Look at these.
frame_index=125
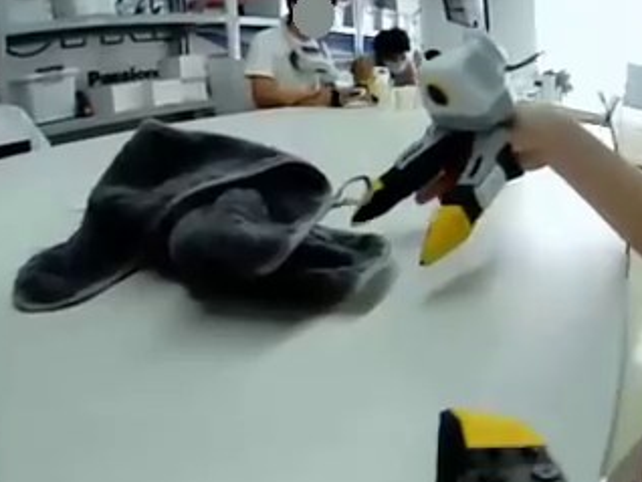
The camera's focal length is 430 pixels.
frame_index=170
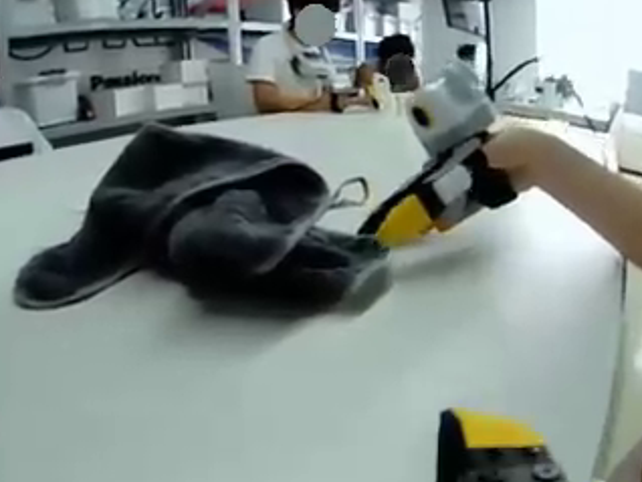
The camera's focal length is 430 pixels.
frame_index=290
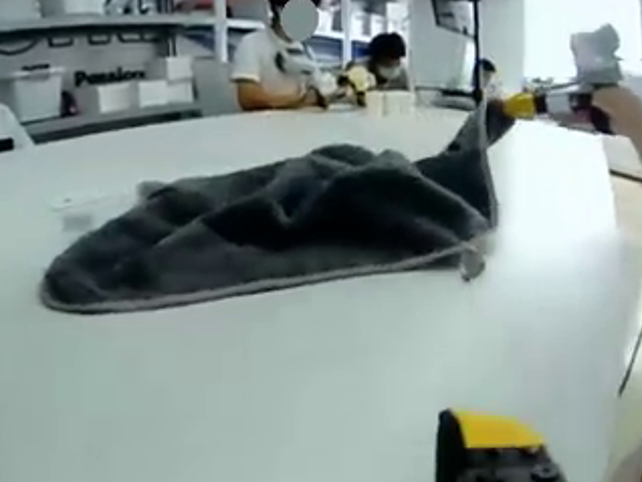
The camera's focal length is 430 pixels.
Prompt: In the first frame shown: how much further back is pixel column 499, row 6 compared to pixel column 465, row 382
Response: 482.6 centimetres

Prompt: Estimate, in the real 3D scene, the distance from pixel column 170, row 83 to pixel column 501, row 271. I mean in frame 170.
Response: 270.8 centimetres

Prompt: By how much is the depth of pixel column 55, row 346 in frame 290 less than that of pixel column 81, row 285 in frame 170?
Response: 8.9 centimetres

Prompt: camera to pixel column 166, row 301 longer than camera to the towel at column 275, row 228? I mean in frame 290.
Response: nope

